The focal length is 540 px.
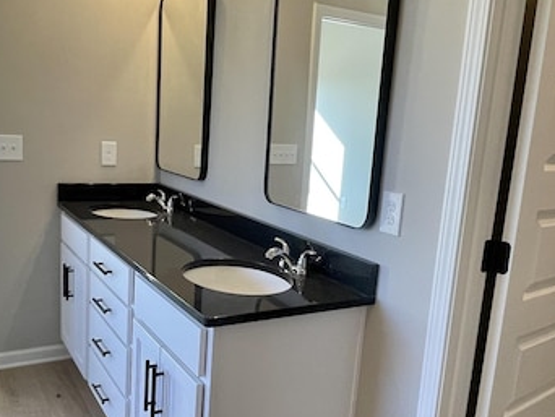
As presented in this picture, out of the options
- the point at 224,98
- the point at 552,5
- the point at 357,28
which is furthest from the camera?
the point at 224,98

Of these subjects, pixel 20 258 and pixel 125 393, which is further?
pixel 20 258

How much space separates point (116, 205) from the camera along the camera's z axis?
9.34ft

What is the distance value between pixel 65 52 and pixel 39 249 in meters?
1.01

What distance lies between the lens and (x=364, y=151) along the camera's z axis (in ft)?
5.28

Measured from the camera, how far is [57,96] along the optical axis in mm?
2699

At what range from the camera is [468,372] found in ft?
4.67

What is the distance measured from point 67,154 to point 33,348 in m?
1.05

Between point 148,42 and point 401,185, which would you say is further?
point 148,42

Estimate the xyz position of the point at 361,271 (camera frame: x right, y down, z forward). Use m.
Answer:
(0.25, 0.19, 1.61)

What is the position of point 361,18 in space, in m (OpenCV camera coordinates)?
(0.25, -0.56, 1.64)

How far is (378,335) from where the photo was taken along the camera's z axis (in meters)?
1.56

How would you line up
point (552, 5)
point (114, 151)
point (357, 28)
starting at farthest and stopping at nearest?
1. point (114, 151)
2. point (357, 28)
3. point (552, 5)

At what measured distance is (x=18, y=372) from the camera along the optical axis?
2716 millimetres

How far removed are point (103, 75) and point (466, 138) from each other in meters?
2.10

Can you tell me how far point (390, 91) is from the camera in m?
1.53

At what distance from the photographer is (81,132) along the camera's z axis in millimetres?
2796

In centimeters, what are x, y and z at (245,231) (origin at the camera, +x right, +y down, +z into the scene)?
(-13, 9, 218)

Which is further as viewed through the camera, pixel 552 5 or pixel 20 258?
pixel 20 258

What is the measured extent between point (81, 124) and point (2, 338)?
118 cm

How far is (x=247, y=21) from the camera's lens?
2207 mm

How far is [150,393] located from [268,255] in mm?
587

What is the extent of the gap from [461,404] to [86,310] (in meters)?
1.66
